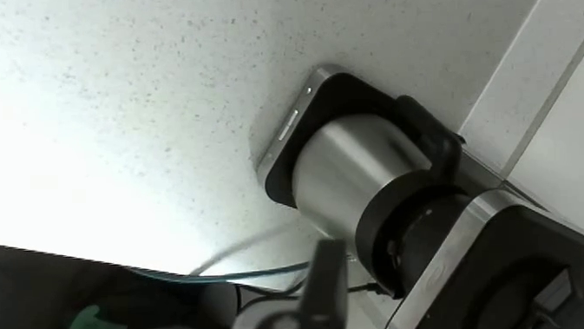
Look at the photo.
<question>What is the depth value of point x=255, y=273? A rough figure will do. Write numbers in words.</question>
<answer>Eight hundred fifty-five millimetres</answer>
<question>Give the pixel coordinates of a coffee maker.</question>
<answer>x=530, y=301</answer>
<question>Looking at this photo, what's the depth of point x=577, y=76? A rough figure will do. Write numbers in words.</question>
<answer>Eight hundred nine millimetres</answer>
